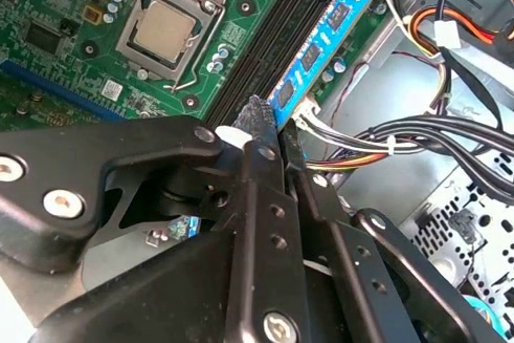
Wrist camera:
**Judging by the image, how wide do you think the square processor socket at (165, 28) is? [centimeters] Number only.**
3.3

